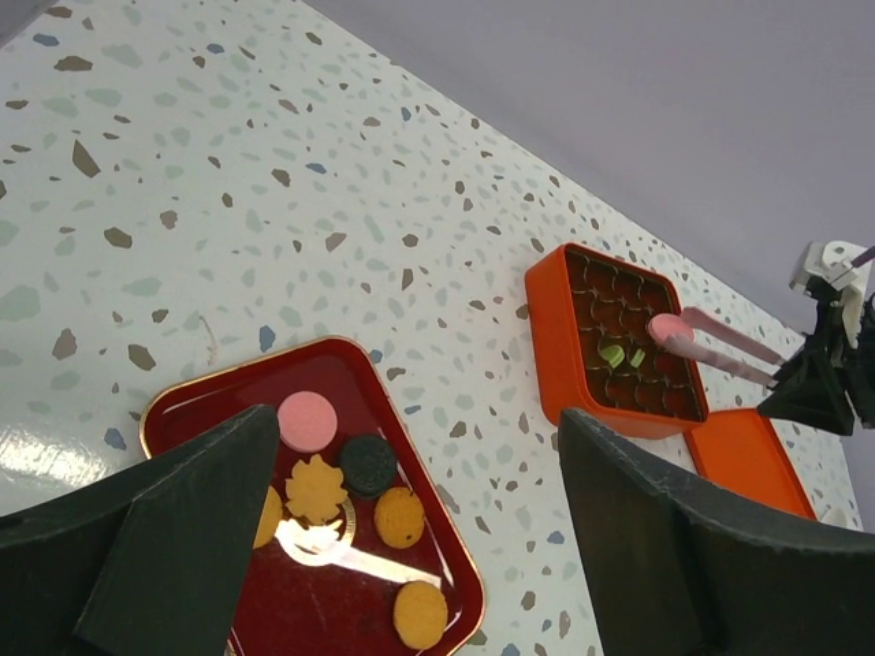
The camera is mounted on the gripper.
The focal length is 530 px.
For the red tray @ (298,608) and the orange box @ (594,301), which is farther from the gripper's fingertips?
A. the red tray B. the orange box
B. the orange box
would the orange box @ (594,301) travel farther from the camera or closer to it on its way to the yellow flower-shaped cookie @ (315,491)?
A. closer B. farther
A. closer
For a robot that picked up the orange box @ (594,301), which way would it carry it to reach the yellow flower-shaped cookie @ (315,491), left or right in the frame?
A. left B. right
A. left
Which way in the image, up or down, should the robot move the yellow flower-shaped cookie @ (315,491) to put it at the red tray @ (298,608)?
A. down B. up
A. down
